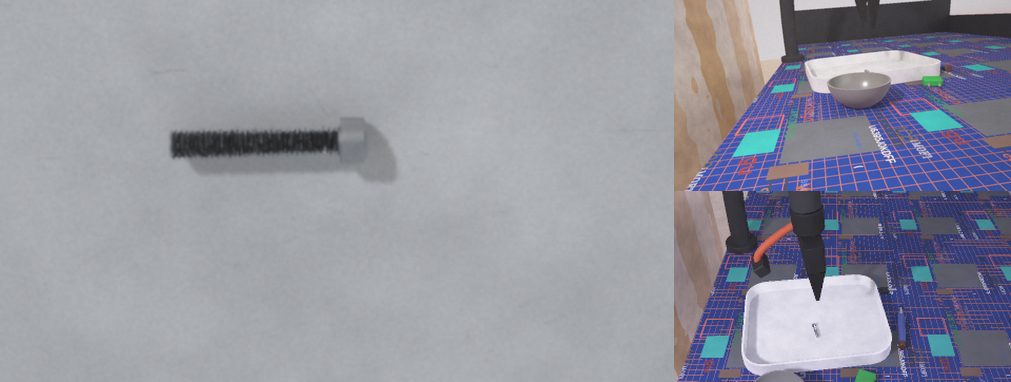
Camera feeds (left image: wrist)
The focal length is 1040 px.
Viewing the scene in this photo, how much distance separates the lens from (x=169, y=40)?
202 mm

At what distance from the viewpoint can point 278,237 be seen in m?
0.22

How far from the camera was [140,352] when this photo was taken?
23.6cm

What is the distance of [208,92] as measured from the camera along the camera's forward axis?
20.7cm
